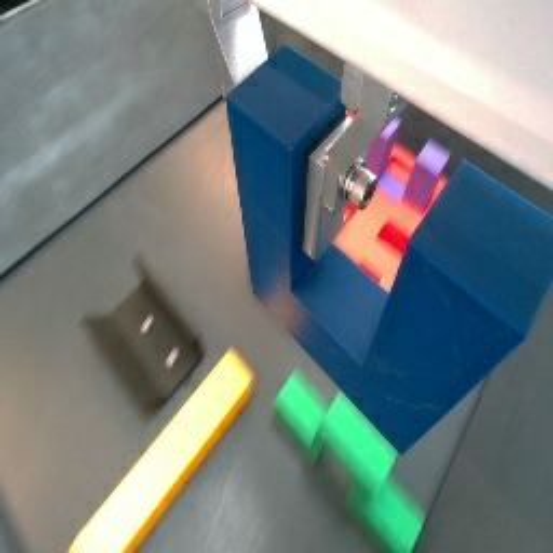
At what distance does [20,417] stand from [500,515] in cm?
50.9

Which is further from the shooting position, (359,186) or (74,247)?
(74,247)

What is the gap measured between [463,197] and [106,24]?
59.2cm

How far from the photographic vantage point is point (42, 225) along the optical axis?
48.2 centimetres

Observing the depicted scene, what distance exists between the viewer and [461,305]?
0.300 feet

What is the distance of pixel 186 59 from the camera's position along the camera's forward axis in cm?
58.4

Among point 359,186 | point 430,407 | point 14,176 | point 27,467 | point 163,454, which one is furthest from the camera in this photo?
point 14,176

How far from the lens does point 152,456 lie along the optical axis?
13.27 inches

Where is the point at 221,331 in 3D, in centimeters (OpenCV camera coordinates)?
(-6.3, 5.4, 43.5)

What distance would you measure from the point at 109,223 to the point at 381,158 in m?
0.399

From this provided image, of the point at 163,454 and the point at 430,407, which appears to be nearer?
the point at 430,407

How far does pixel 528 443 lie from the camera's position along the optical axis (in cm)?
33.0

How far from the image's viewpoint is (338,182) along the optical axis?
11.3 centimetres

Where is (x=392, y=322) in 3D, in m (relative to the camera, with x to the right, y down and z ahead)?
(0.043, 0.012, 0.119)

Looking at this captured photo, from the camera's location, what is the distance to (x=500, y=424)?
0.360 meters

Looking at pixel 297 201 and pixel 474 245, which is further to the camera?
pixel 297 201

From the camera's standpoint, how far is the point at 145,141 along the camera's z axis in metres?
0.553

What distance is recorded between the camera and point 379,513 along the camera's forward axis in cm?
31.2

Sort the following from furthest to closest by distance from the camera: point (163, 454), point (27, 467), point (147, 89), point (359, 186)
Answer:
point (147, 89) → point (27, 467) → point (163, 454) → point (359, 186)

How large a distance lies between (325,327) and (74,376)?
1.221ft

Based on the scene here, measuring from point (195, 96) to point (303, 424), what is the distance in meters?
0.463

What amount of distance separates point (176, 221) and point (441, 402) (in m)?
0.444

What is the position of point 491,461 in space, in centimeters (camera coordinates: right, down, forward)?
(22.6, 14.2, 34.1)
